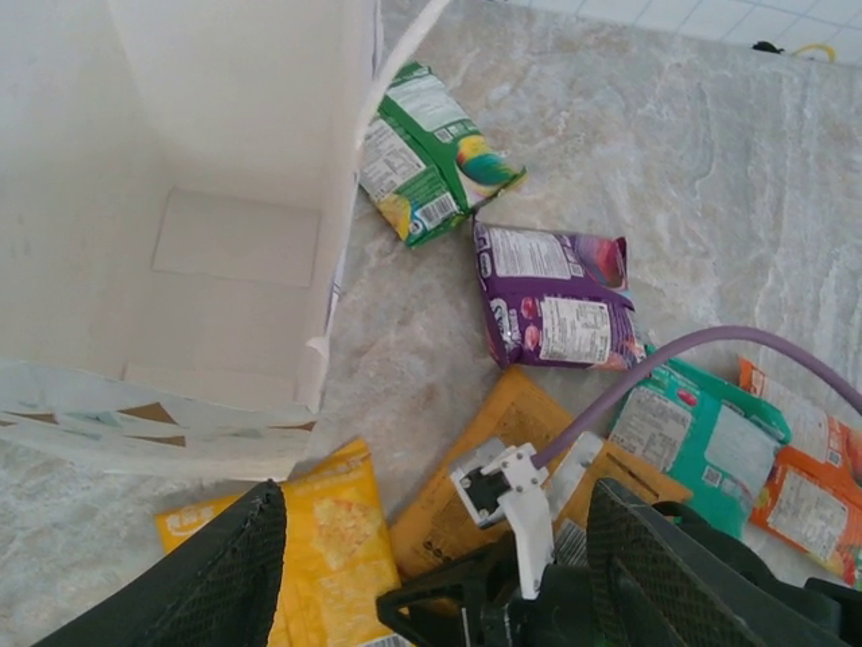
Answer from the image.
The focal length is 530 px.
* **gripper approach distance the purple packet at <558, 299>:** 0.300 m
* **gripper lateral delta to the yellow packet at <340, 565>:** 0.057 m to the left
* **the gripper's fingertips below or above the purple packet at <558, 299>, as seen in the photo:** below
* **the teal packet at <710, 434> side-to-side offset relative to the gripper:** 0.216 m to the right
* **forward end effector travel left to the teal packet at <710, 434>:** 0.254 m
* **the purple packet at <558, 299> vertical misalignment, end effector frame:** 0.096 m down
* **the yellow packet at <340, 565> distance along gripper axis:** 0.148 m
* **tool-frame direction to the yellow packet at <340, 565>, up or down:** down
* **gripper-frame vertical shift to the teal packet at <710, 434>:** 0.189 m down
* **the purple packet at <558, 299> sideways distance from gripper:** 0.096 m to the right
